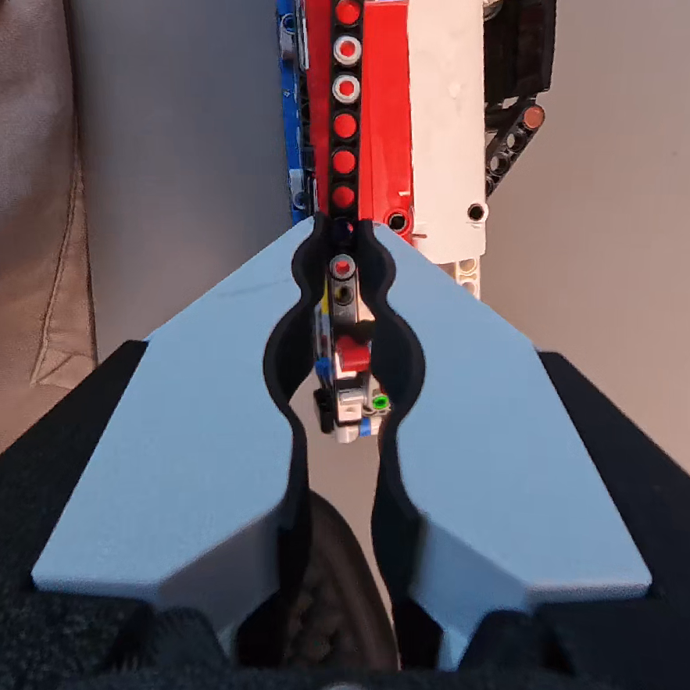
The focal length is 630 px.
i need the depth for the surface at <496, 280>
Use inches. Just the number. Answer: 9.9
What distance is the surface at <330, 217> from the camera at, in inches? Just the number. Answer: 5.6
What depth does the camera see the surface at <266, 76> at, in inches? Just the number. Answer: 10.5
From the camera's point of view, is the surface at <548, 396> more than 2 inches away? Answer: Yes.
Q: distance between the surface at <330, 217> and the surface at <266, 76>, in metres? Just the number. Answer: 0.157
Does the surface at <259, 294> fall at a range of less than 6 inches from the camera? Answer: Yes.
